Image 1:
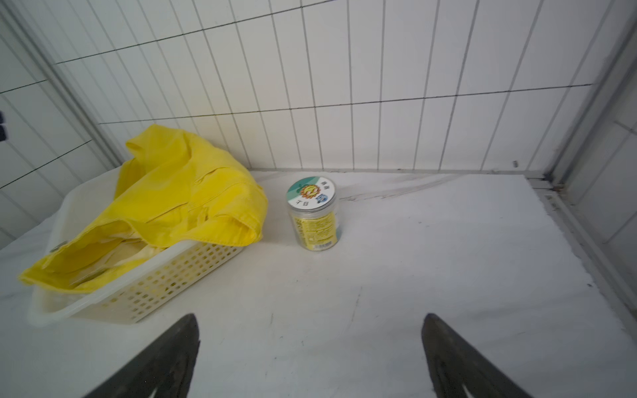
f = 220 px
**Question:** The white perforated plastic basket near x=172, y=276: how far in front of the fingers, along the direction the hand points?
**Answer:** Close to 6.8 inches.

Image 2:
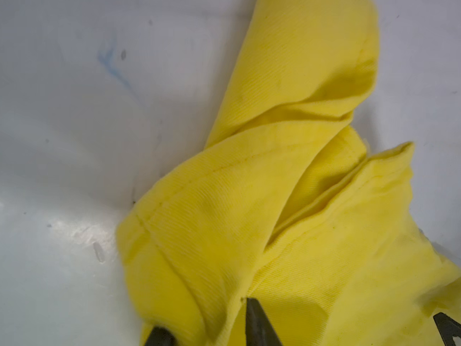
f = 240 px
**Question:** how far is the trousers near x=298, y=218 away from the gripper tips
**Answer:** The fingertips are 3.3 inches from the trousers near x=298, y=218.

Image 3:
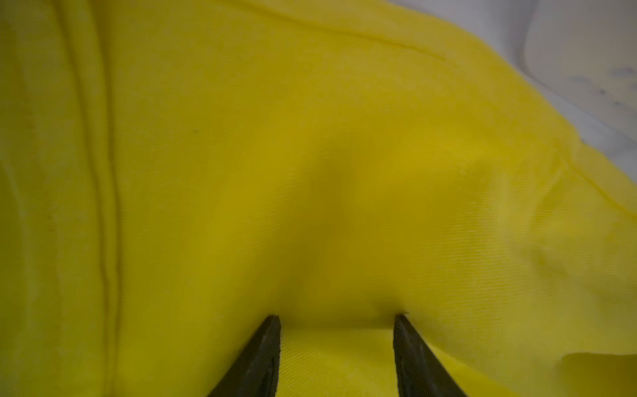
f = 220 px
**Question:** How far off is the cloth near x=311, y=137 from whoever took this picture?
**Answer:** That's 3.5 inches.

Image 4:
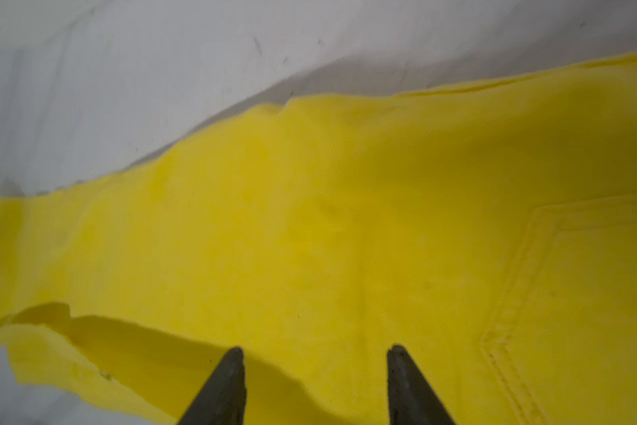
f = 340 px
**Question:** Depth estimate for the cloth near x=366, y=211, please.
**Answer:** Depth: 7.0 inches.

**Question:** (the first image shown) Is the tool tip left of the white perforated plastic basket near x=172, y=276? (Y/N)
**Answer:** N.

